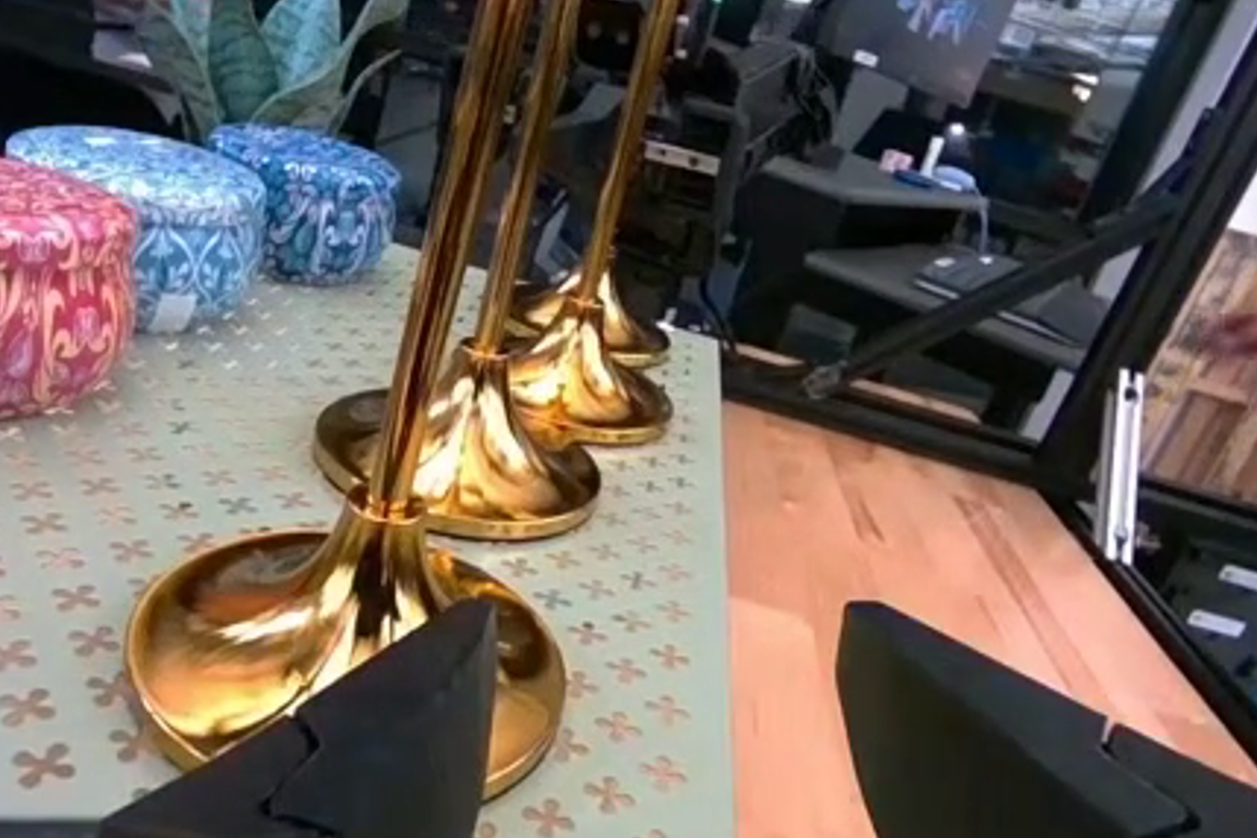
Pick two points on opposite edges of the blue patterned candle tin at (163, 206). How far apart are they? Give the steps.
Actual span ≈ 6.2 cm
Edges: (108, 131), (237, 305)
Span in the image = √((237 − 108)² + (305 − 131)²) = 217 px
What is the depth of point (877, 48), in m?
1.20
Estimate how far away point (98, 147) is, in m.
0.25
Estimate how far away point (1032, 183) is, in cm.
367.5
